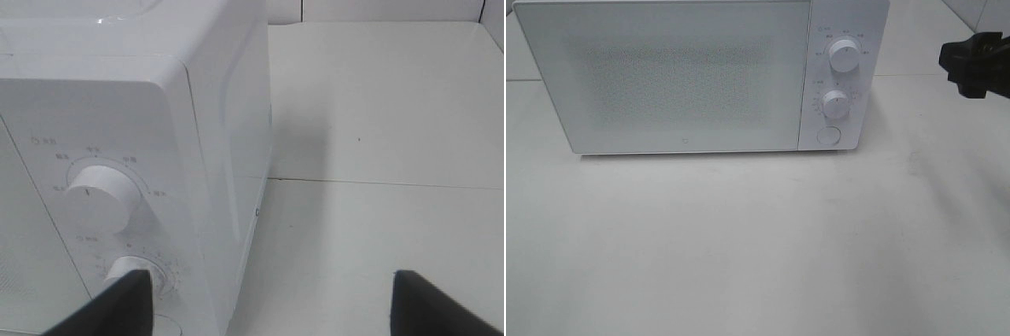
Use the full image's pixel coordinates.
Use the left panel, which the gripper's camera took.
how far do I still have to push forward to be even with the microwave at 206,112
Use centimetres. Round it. 16 cm
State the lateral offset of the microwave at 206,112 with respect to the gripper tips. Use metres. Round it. 0.04 m left
